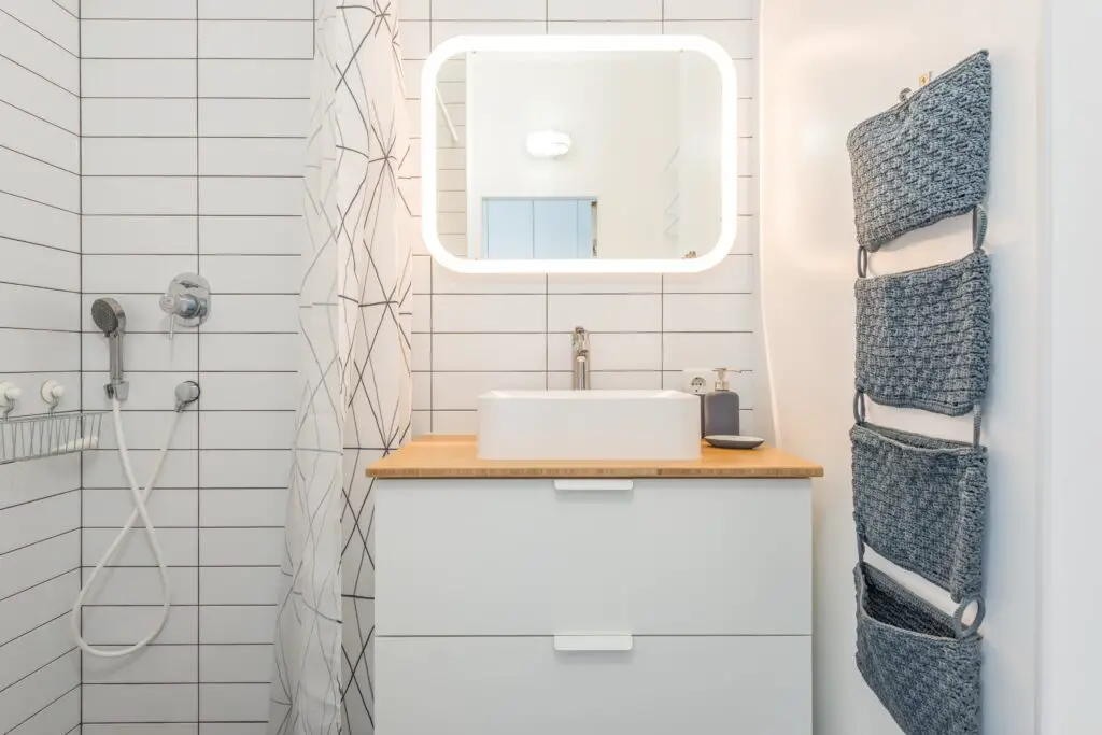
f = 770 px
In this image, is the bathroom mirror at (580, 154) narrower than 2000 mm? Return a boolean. true
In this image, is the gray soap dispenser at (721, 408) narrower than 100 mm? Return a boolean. true
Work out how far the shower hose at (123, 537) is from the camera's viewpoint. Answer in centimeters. 187.9 cm
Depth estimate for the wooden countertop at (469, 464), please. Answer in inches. 58.0 in
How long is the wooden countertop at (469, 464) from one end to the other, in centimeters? 84.6 cm
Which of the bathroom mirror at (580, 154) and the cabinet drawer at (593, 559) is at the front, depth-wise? the cabinet drawer
